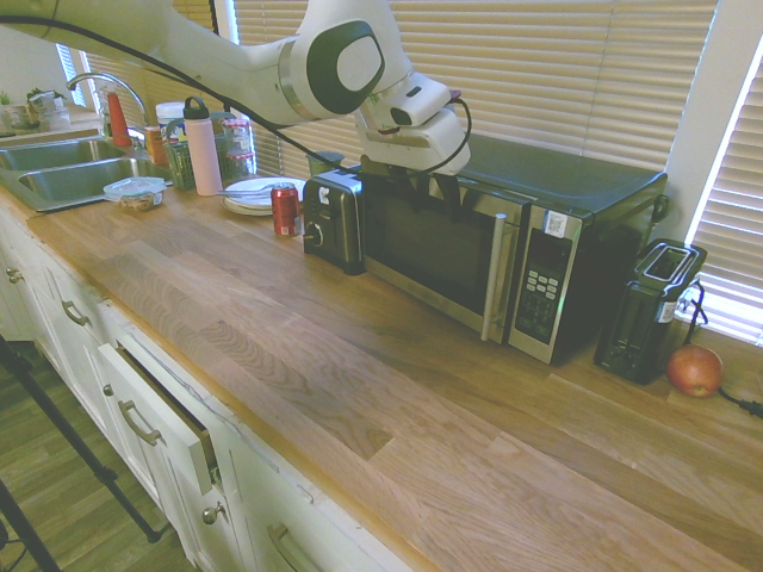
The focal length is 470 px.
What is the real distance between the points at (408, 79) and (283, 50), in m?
0.155
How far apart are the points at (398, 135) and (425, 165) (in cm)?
5.4
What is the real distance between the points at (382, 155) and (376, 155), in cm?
1.7
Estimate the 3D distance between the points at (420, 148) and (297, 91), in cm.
18.3
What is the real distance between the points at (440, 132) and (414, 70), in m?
0.090
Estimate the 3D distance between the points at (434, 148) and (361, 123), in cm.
14.8
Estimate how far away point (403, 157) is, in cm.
66.1
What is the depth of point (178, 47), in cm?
46.9
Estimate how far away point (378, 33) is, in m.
0.530
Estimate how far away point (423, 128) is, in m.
0.562
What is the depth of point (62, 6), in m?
0.323
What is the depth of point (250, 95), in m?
0.549
